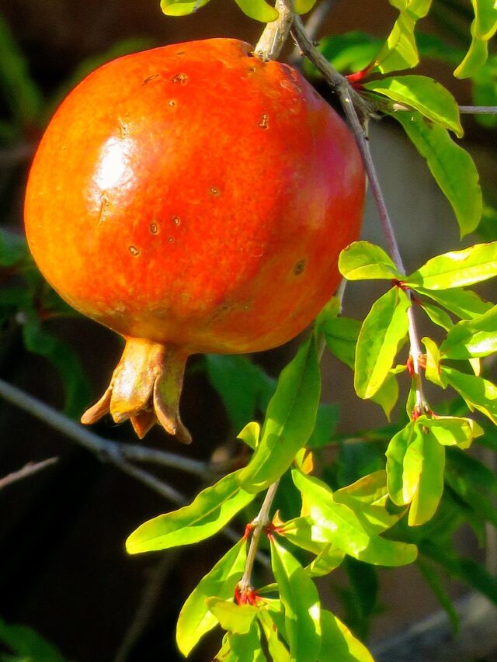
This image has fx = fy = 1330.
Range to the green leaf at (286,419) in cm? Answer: Approximately 35 centimetres.
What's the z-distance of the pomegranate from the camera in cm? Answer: Approximately 31 centimetres.
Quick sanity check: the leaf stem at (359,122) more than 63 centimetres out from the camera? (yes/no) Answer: No.
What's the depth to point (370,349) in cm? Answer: Approximately 32 centimetres.
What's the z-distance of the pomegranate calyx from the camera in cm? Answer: Approximately 34 centimetres.
